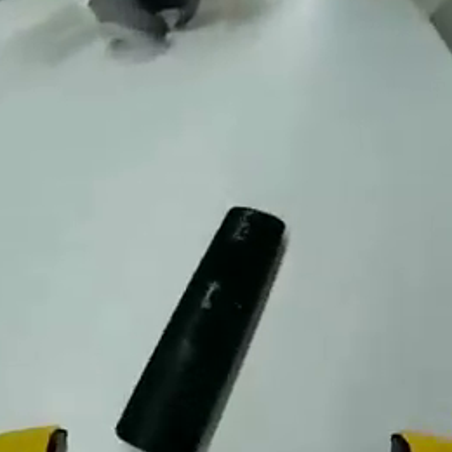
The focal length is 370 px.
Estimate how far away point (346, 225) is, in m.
0.25
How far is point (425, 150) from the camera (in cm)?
31.3
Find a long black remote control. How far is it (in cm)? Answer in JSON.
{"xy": [176, 395], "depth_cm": 16.1}
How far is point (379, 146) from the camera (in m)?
0.31
